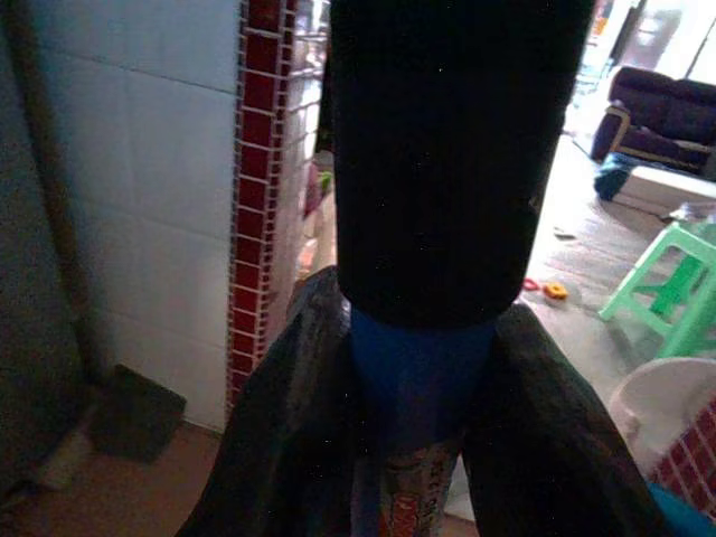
The range from the camera to the surface at column 307, row 35 is 25 in.
The segment joining the surface at column 239, row 122 and the surface at column 307, row 35 has a length of 6 in.
Between the surface at column 452, row 414 and the surface at column 131, row 122, the one that lies farther from the camera is the surface at column 131, row 122.
From the lens, the surface at column 369, row 439 is about 3 in away.
The surface at column 197, row 222 and the surface at column 239, row 122 differ in depth, and the closer of them is the surface at column 239, row 122.
